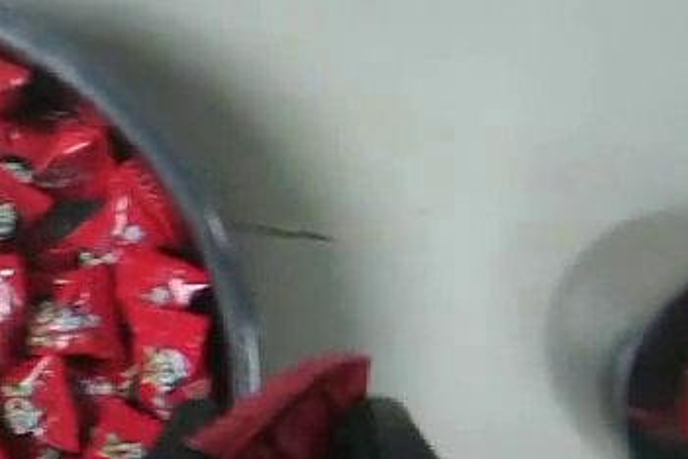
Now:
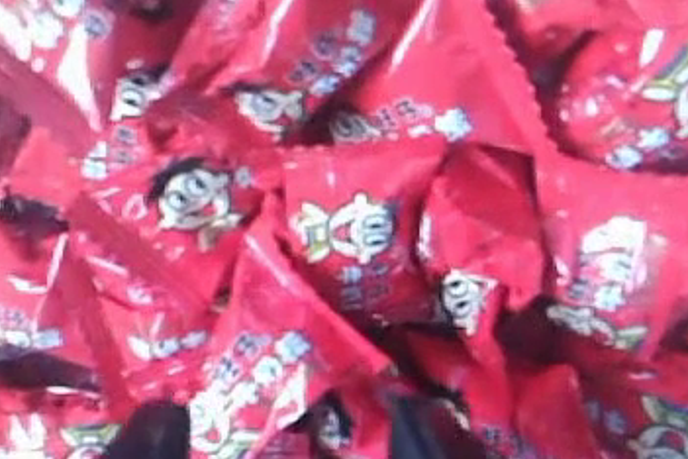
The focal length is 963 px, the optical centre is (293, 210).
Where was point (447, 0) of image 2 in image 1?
out of view
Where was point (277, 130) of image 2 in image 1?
out of view
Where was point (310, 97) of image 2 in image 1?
out of view
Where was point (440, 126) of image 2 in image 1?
out of view
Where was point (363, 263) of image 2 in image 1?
out of view
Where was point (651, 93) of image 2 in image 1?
out of view
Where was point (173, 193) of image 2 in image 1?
out of view
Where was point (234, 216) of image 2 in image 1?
out of view
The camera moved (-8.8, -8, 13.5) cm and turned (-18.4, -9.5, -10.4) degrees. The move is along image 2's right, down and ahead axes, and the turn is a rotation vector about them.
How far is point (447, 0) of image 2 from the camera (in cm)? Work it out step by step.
Match in image 1: out of view, so can't triangulate
Depth by eye ≈ 13.2 cm
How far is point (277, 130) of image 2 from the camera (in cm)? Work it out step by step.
Match in image 1: out of view, so can't triangulate
Depth by eye ≈ 14.2 cm
